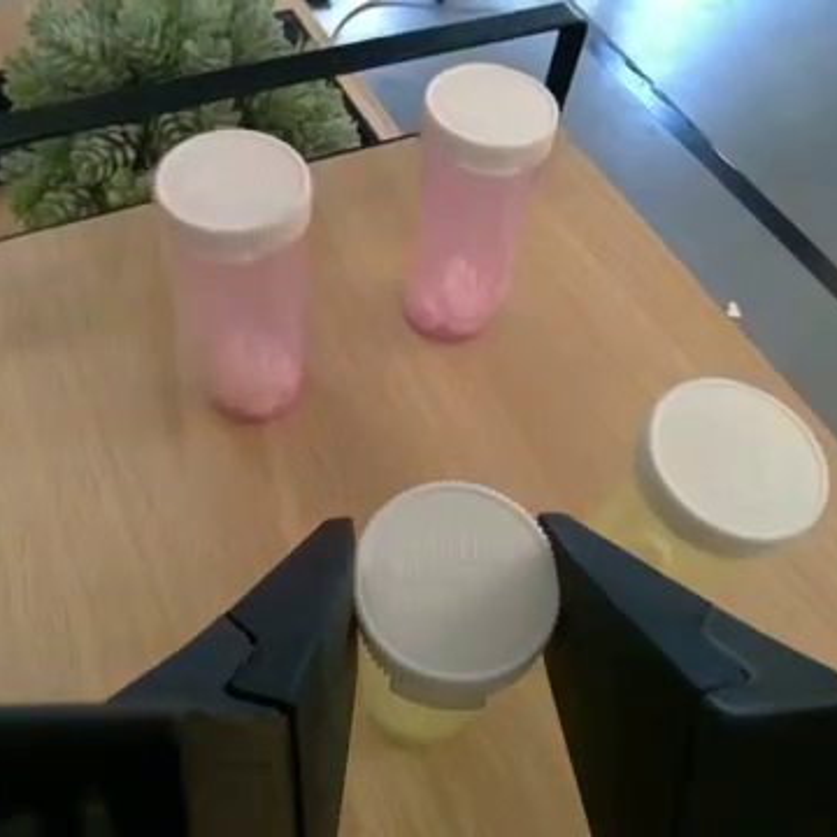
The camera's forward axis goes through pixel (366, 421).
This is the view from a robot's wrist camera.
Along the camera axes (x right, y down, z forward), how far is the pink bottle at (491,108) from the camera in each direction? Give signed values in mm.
(22, -61, 146)

